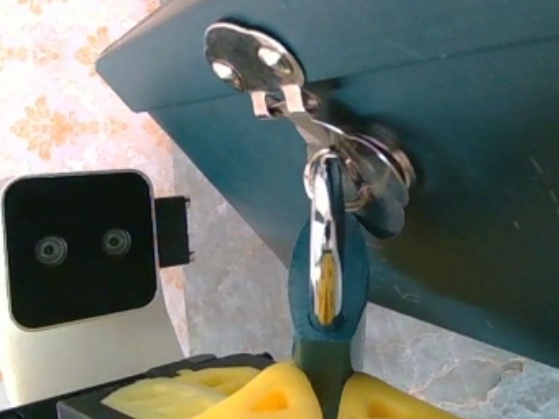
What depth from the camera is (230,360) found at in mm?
184

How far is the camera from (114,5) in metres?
0.664

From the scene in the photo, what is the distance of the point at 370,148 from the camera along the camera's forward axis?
81 millimetres

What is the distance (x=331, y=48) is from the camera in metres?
0.071

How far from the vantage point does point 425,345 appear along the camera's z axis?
281 millimetres

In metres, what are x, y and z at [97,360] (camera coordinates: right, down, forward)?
(-0.053, 0.044, 0.197)

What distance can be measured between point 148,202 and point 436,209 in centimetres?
12.7

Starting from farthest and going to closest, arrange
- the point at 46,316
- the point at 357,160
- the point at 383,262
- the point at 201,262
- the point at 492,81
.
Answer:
the point at 201,262 > the point at 46,316 > the point at 383,262 > the point at 357,160 > the point at 492,81

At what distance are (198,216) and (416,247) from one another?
44.9cm

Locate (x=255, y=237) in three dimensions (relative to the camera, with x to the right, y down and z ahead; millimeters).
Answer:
(-15, 18, 435)

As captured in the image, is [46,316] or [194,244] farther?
[194,244]

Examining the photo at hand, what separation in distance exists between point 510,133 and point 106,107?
2.088ft

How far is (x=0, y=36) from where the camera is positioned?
0.619m

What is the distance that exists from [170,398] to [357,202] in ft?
0.269

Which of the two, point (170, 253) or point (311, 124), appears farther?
point (170, 253)

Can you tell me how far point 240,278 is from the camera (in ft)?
1.529

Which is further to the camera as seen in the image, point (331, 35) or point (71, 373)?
point (71, 373)

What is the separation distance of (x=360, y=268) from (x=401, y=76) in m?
0.035

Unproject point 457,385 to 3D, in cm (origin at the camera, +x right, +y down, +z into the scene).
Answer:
(7.3, 7.2, 26.3)

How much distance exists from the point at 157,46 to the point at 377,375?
0.799 feet

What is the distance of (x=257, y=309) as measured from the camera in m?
0.443

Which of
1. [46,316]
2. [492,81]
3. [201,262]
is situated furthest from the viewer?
[201,262]

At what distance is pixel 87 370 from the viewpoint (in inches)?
7.68
